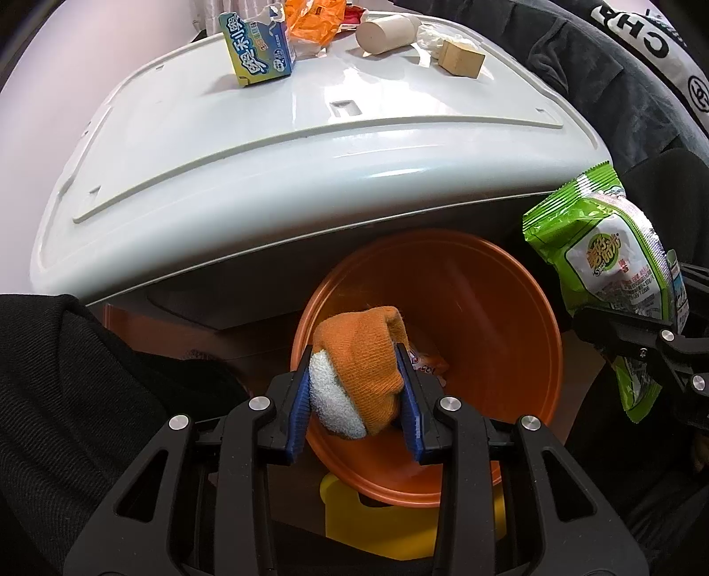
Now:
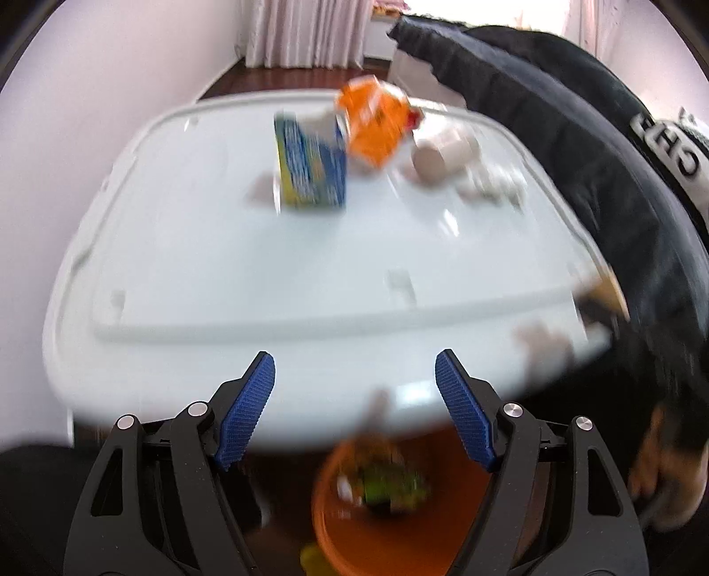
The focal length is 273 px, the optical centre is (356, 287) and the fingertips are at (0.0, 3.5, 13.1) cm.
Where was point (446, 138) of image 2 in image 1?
[386, 18]
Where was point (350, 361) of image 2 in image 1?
[292, 161]
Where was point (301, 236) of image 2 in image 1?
[252, 97]
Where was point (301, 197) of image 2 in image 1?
[251, 73]
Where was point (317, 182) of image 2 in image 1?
[261, 54]
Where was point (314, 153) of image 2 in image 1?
[254, 32]
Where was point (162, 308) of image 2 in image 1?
[129, 178]
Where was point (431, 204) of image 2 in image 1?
[376, 64]
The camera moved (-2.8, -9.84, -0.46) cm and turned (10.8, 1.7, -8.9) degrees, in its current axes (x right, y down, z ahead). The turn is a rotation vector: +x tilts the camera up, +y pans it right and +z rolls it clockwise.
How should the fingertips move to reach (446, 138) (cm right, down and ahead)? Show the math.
Same point in image 1: (386, 18)
Lens distortion: too large to triangulate
Depth by eye ≈ 25.5 cm
Right of the camera ≈ 9.8 cm
Down from the camera ≈ -16.3 cm
From the fingertips = (right, down, depth) − fingertips = (9.8, -16.3, 25.5) − (0.0, 3.5, 13.1) = (9.8, -19.8, 12.4) cm
Is that point where the fingertips would close? no
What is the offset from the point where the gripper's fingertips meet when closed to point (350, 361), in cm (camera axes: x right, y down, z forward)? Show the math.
Same point in image 1: (292, 161)
Lens distortion: too large to triangulate
Depth by eye ≈ 16.4 cm
Right of the camera = (x − centre x) × depth / focal length = (350 − 356) × 16.4 / 273 = -0.4 cm
Down from the camera = (y − centre y) × depth / focal length = (361 − 287) × 16.4 / 273 = 4.4 cm
From the fingertips = (right, down, depth) − fingertips = (-0.4, 4.4, 16.4) − (0.0, 3.5, 13.1) = (-0.4, 0.9, 3.3) cm
Is that point where the fingertips would close? no
